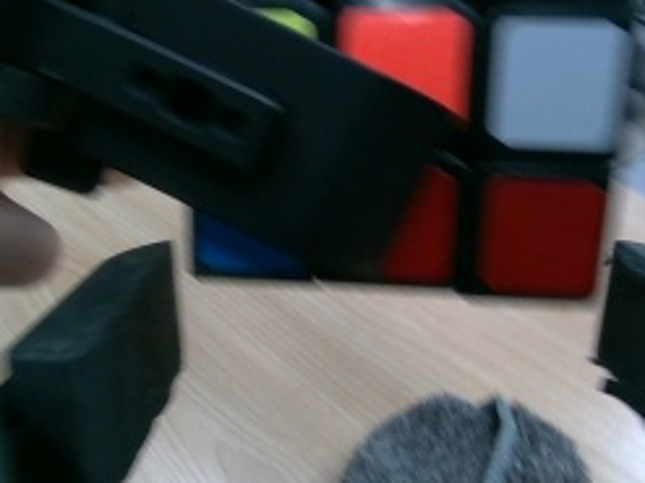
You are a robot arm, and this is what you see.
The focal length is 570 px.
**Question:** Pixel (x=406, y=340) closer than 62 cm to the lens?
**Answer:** yep

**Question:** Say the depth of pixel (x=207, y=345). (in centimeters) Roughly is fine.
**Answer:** 28

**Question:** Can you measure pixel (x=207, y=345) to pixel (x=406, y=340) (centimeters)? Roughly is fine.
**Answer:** 10

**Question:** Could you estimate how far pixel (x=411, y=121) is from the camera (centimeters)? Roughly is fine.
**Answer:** 5

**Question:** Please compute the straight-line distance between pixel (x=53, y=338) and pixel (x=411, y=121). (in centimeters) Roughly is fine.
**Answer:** 6

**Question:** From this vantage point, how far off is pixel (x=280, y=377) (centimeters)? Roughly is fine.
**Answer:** 27

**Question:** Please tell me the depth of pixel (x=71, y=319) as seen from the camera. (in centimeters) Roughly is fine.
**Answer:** 8

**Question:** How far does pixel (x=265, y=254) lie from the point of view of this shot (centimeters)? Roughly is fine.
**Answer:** 7

